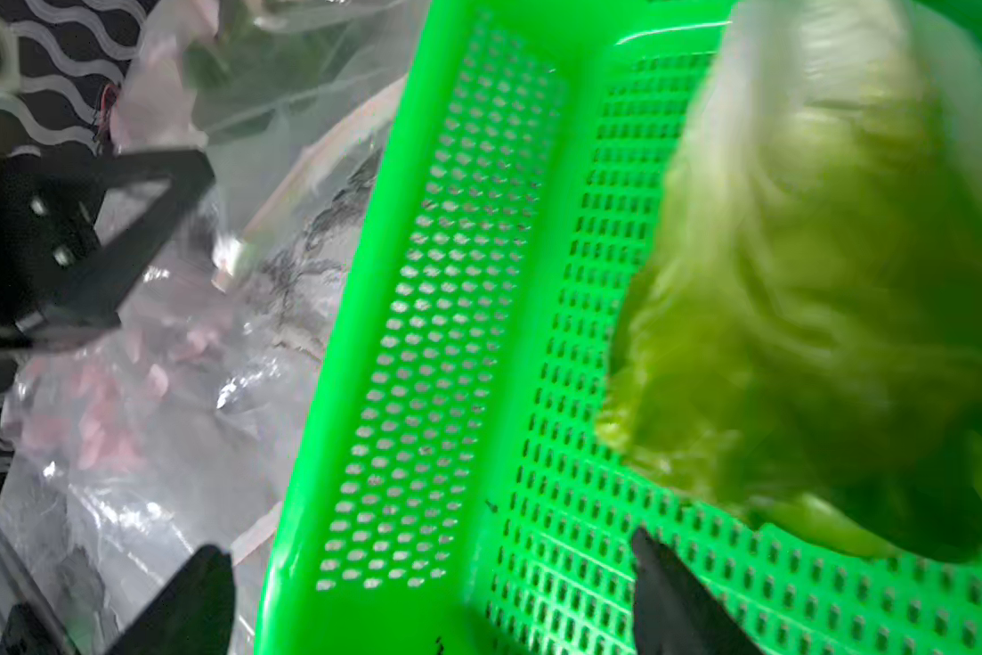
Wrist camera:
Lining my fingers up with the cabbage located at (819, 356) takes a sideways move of 3.6 inches right.
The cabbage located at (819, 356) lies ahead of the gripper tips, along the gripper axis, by 2.2 inches.
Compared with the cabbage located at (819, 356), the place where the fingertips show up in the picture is lower.
